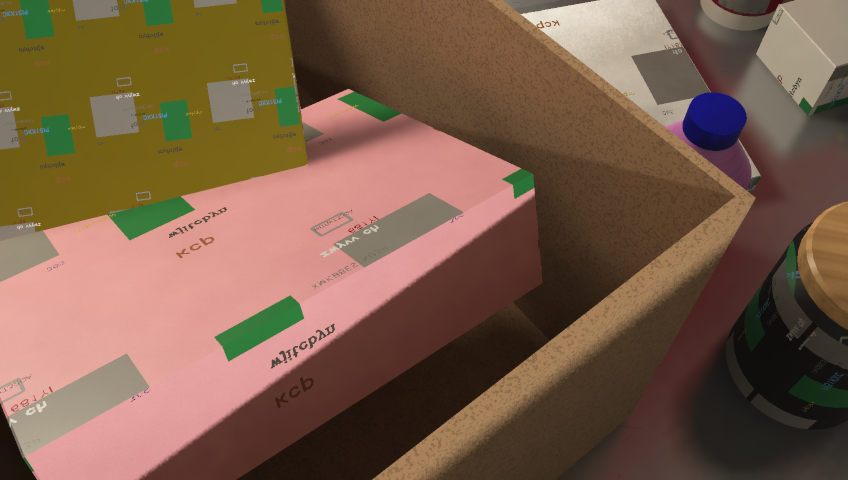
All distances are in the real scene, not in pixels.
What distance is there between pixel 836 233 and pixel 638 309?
0.167 metres

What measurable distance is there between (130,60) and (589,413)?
0.270 metres

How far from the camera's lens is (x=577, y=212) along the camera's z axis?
0.386 meters

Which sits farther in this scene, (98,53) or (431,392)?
(431,392)

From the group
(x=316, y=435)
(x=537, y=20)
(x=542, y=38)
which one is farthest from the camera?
(x=537, y=20)

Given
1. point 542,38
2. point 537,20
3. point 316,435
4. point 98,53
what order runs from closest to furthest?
point 542,38 → point 98,53 → point 316,435 → point 537,20

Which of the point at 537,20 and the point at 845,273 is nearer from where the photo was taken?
the point at 845,273

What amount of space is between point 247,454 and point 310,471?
160 millimetres

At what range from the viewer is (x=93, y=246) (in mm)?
345

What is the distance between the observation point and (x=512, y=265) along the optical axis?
354 mm

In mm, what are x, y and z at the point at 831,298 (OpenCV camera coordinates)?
(193, 28, 375)

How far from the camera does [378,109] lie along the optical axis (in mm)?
416

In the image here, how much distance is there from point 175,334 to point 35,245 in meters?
0.113

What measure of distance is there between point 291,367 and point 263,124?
0.426ft

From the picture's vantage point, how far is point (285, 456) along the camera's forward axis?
0.459 metres

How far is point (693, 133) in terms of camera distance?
41.8 cm

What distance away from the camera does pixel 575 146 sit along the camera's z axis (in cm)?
35.6

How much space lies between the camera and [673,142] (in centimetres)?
30.3

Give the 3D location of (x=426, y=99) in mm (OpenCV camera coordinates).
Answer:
(1, -81, 452)

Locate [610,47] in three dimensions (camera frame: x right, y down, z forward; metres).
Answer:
(0.146, -0.151, 0.619)

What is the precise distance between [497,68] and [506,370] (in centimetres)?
19.8

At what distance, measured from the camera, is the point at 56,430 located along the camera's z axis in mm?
254

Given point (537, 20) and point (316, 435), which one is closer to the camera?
point (316, 435)
